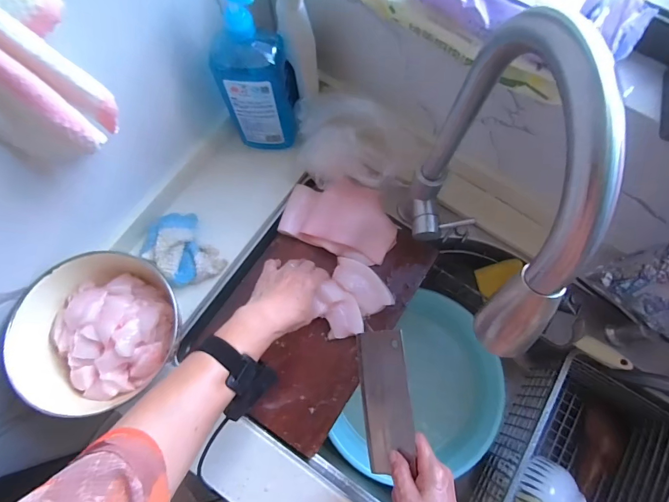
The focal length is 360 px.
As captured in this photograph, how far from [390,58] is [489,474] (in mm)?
686

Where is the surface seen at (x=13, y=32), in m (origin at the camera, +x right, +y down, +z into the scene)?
(-0.245, -0.166, 0.290)

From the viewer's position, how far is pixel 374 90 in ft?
1.994

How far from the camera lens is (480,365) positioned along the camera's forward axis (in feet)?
2.078

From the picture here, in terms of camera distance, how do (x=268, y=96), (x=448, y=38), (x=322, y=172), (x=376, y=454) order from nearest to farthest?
(x=448, y=38) < (x=376, y=454) < (x=268, y=96) < (x=322, y=172)

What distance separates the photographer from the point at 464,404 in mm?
632

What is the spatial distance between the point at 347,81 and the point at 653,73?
41.7cm

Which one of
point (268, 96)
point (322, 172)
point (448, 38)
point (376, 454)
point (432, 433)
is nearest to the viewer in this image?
point (448, 38)

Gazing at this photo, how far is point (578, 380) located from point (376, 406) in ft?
1.446

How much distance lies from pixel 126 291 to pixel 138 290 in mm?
14

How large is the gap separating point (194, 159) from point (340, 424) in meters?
0.513

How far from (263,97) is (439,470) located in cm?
52.1

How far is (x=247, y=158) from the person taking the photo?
0.626 meters

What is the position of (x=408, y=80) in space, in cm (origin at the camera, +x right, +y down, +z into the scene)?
(11.2, -25.6, 55.0)

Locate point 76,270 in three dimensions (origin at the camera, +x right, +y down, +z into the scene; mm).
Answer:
(-350, 27, 502)

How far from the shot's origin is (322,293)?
521 millimetres

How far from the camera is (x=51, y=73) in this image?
321mm

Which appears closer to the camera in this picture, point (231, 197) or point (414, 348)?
point (231, 197)

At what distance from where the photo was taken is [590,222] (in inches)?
8.05

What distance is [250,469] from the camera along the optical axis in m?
0.485

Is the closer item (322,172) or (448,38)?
(448,38)

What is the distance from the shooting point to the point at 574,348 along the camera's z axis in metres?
0.561

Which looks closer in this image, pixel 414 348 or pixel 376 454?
pixel 376 454
